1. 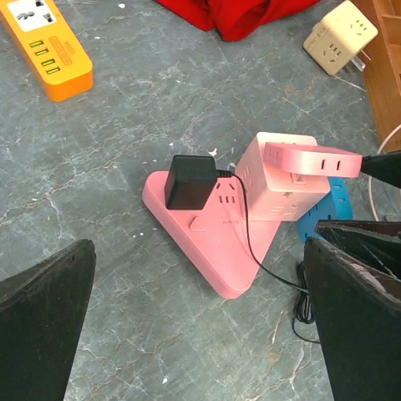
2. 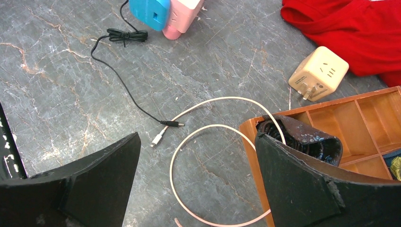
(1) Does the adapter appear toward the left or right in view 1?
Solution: left
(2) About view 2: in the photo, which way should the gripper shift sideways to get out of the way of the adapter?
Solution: left
